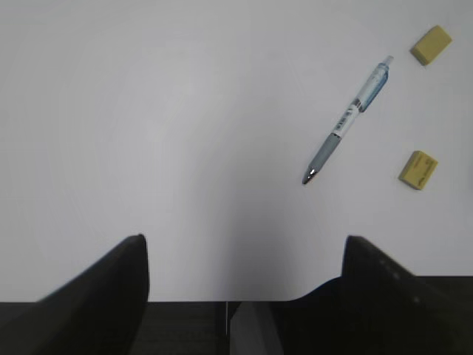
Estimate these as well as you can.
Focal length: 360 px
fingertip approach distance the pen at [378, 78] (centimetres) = 25.3
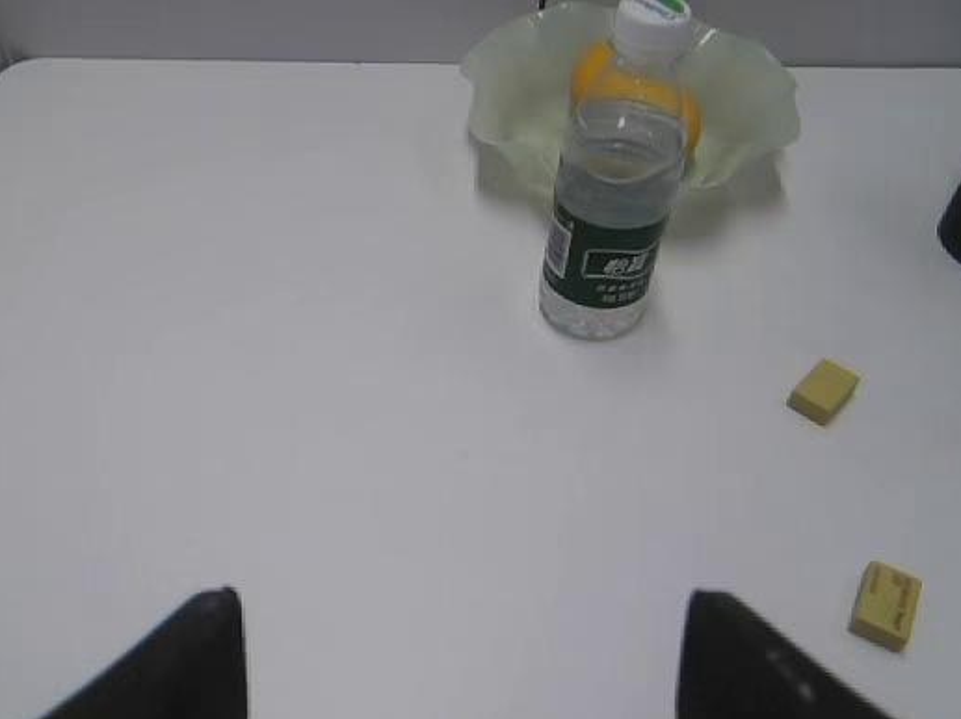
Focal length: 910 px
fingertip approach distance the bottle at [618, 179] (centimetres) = 33.8
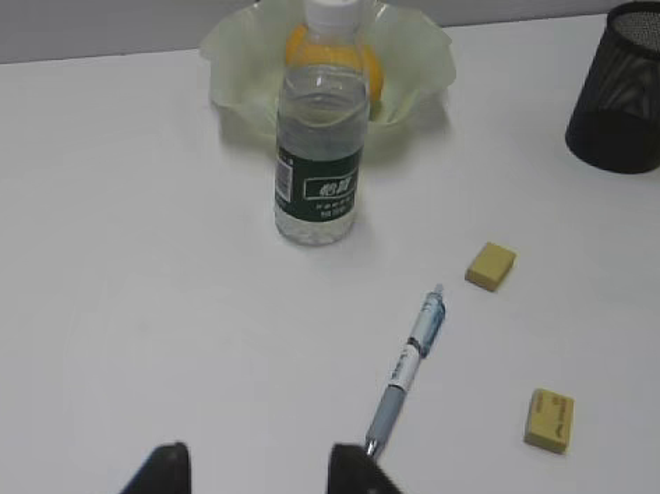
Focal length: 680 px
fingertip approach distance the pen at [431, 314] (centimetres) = 31.4
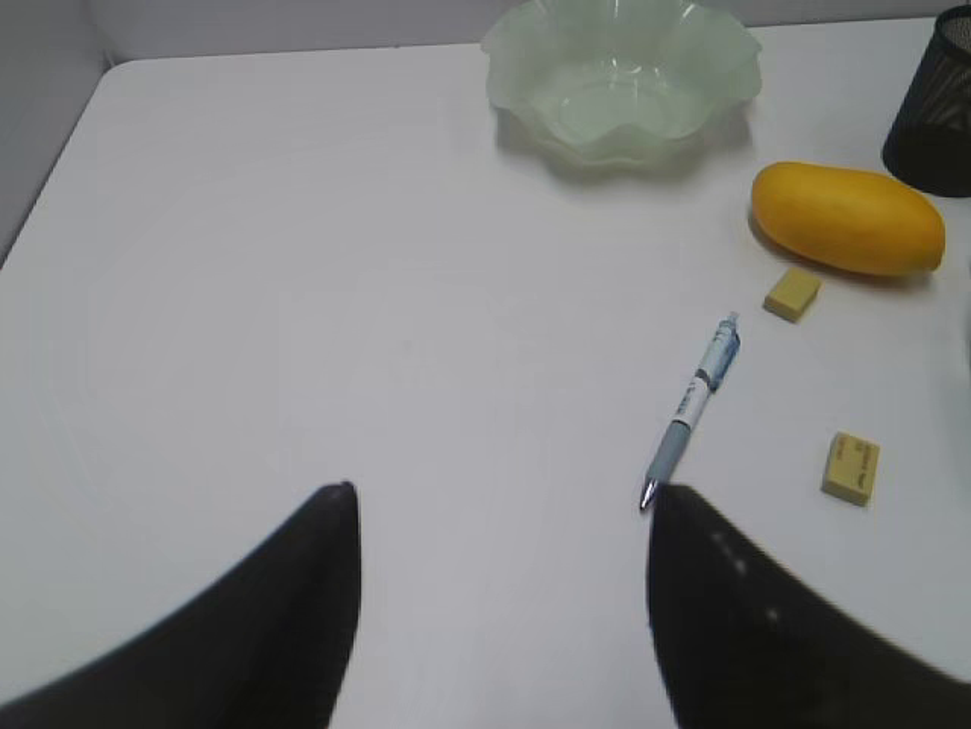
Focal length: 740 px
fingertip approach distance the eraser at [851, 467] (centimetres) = 23.5
